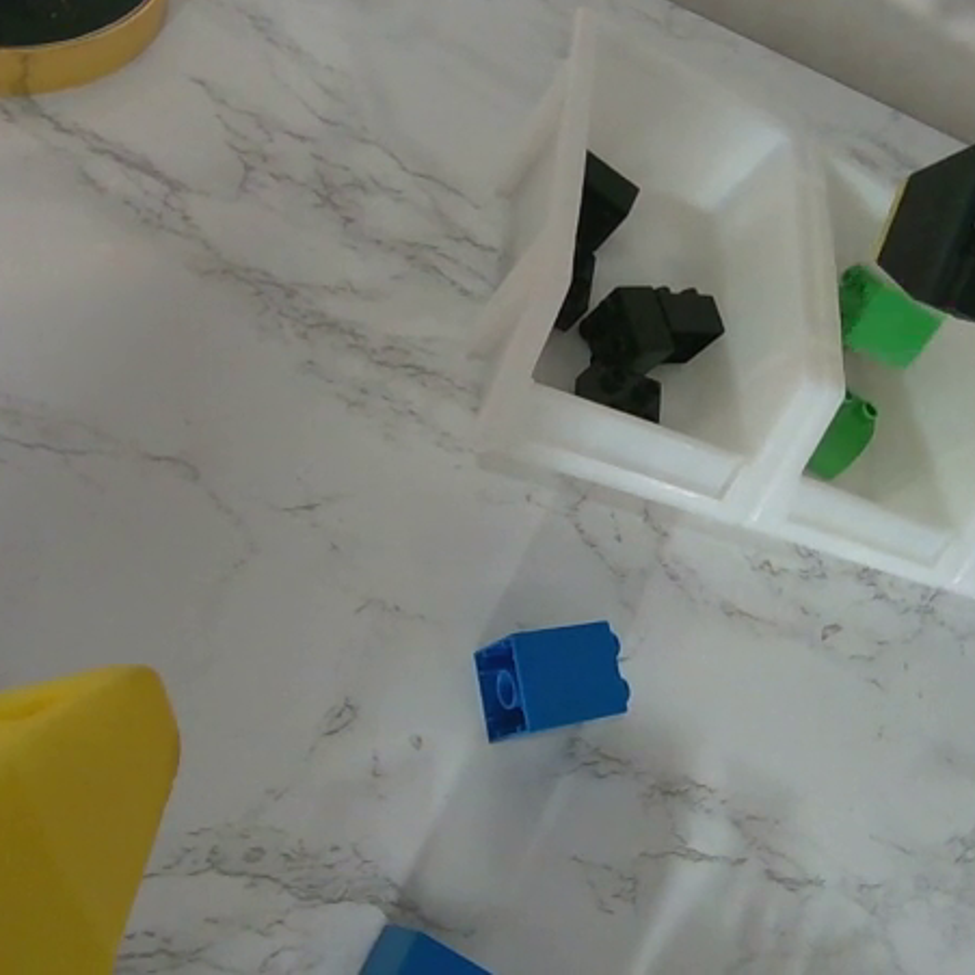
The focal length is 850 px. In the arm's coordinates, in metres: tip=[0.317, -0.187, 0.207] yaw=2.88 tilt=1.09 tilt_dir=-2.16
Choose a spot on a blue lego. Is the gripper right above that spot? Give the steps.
Blue lego: at (541, 677)
Where the gripper would land: (251, 815)
Error right in the picture: about 0.075 m
Error up in the picture: about 0.043 m
Picture right, in the arm's axes = (cos(yaw), sin(yaw)) = (cos(2.88), sin(2.88)) = (-0.966, 0.259)
Picture up, in the arm's axes = (-sin(yaw), cos(yaw)) = (-0.259, -0.966)
Move = error right * picture right + error up * picture up = 0.075 * (-0.966, 0.259) + 0.043 * (-0.259, -0.966) = (-0.084, -0.022) m
Goal = tip + move = (0.317, -0.187) + (-0.084, -0.022) = (0.233, -0.209) m
Length of the move = sqrt((-0.084)^2 + (-0.022)^2) = 0.087 m
Lined up (within 0.02 m)? 0.087 >= 0.02, so no
